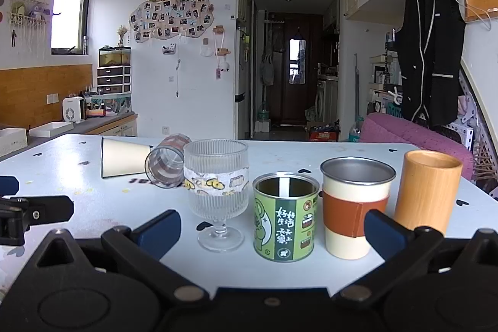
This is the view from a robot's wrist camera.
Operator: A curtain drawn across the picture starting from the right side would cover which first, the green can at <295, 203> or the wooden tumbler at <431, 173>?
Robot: the wooden tumbler
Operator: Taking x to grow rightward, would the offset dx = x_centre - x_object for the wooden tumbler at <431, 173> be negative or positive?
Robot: negative
